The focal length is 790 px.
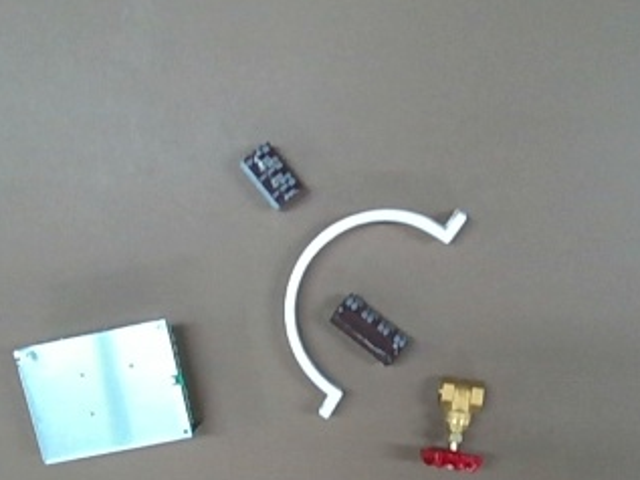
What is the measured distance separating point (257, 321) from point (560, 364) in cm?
25.4

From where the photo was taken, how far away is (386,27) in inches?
25.29

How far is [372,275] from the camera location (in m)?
0.649

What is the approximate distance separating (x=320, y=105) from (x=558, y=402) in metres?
0.313

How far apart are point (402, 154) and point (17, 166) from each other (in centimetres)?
31.7

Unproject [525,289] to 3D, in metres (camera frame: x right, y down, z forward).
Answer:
(0.168, 0.041, 0.643)

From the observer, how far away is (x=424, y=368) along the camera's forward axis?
2.127ft

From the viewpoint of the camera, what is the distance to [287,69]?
647mm

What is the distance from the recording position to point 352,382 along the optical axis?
65.1cm

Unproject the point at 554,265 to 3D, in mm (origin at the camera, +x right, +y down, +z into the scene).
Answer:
(190, 22, 642)

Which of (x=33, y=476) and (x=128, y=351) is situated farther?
(x=33, y=476)

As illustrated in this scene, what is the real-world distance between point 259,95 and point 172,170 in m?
0.093

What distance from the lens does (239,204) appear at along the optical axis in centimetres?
65.1

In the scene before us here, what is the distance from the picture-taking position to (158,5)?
2.128 ft

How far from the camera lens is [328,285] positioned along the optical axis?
65.0cm

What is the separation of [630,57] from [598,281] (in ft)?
0.577

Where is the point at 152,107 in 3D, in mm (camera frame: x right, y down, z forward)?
(-136, -105, 651)

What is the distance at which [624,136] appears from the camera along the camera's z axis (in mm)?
637

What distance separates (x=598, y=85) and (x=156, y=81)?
0.351 m
